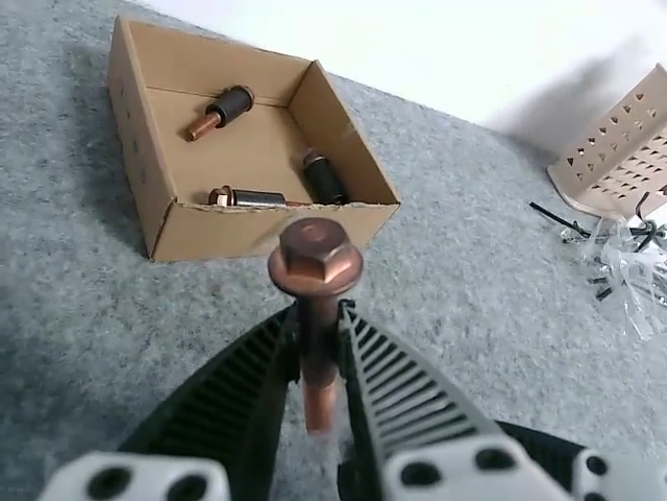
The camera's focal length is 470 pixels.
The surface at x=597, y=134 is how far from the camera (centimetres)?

around 56.1 cm

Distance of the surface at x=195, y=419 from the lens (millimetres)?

around 86 mm

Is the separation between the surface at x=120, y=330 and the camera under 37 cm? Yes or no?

yes

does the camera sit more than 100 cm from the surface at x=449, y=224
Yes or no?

no

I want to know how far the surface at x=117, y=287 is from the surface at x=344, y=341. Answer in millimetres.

around 163 mm

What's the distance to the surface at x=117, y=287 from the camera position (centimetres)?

around 23.2 cm

